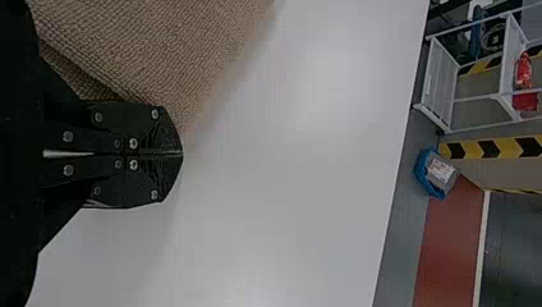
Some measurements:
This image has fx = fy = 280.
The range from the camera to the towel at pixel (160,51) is 18.0 cm.
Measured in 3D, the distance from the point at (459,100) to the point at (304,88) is 167.8 cm.
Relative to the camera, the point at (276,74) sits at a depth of 26.1 cm.
